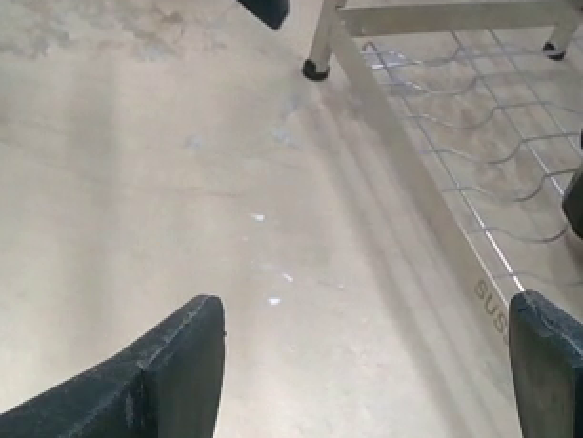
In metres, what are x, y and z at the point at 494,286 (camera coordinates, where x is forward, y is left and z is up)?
(0.434, -0.120, -0.040)

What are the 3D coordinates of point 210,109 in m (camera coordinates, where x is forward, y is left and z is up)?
(0.603, 0.063, 0.087)

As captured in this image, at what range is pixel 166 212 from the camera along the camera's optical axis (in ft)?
1.731

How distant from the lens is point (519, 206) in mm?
586

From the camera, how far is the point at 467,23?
25.57 inches

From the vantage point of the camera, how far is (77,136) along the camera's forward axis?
0.562m

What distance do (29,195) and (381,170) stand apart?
0.841ft

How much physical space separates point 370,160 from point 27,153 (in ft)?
0.826

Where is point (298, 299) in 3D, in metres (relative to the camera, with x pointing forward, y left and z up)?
(0.495, -0.005, -0.053)

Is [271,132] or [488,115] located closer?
[271,132]

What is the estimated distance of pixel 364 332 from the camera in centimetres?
48.7

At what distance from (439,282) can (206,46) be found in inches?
11.52

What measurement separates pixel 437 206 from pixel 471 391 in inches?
4.78

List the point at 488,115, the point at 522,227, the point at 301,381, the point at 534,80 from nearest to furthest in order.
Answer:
the point at 301,381 < the point at 522,227 < the point at 488,115 < the point at 534,80

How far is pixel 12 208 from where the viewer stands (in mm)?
511

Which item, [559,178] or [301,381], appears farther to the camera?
[559,178]

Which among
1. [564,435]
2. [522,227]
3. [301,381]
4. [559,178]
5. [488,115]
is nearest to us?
[564,435]

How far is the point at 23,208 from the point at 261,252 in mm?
158

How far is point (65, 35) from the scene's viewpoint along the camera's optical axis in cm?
63.4

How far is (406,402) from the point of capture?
457mm

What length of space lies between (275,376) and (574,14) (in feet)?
1.512

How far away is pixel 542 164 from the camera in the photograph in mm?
623

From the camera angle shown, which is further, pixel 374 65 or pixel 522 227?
pixel 374 65
